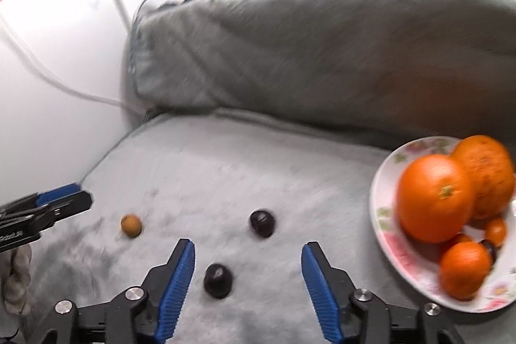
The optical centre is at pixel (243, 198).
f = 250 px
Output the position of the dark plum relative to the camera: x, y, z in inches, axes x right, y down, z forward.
(-0.9, 2.9, 7.1)
